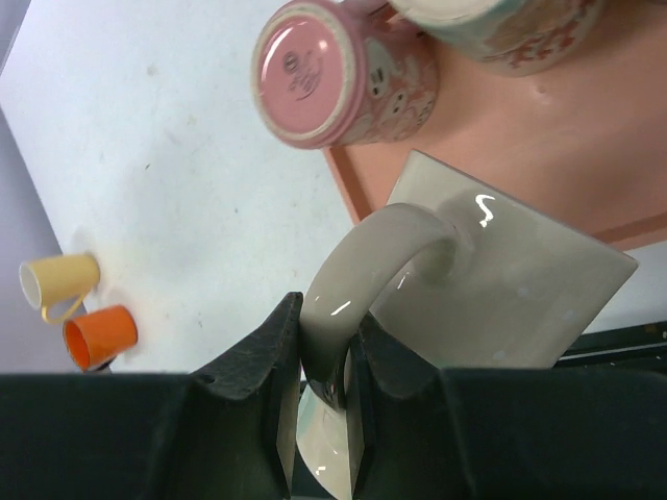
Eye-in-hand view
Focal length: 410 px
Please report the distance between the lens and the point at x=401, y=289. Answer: Seen from the camera, the point at x=401, y=289 lies at a depth of 132 mm.
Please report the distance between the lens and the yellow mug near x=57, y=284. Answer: Seen from the camera, the yellow mug near x=57, y=284 lies at a depth of 683 mm.
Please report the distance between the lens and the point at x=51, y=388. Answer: Seen from the camera, the point at x=51, y=388 lies at a depth of 33 mm.
